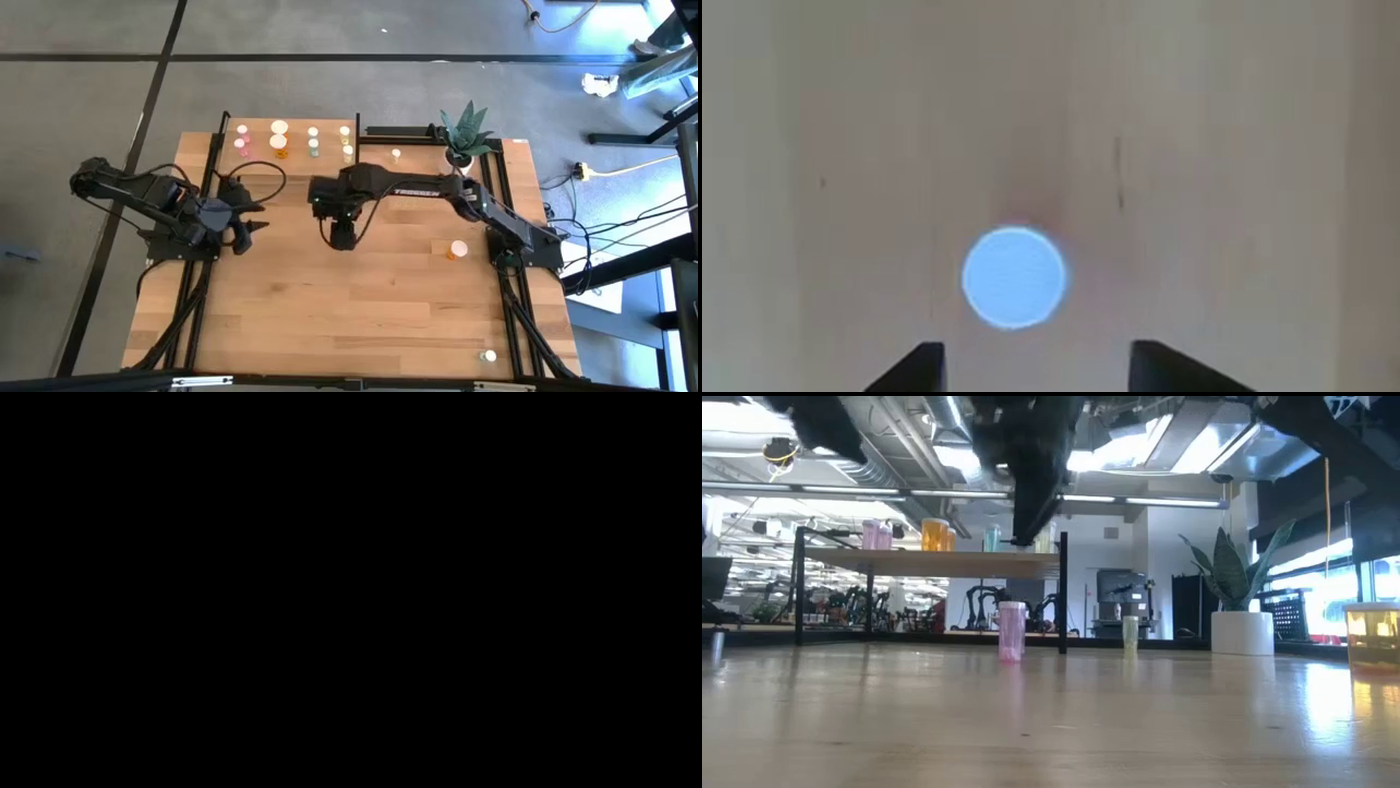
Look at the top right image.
From the lens, the white cap @ (1014, 280) is about 17 cm away.
The z-distance from the camera to pixel (868, 260) is 23 cm.
The depth at pixel (1263, 163) is 23 cm.
The depth at pixel (1222, 13) is 23 cm.
Pixel (1350, 96) appears at a camera distance of 23 cm.
The depth at pixel (734, 86) is 23 cm.
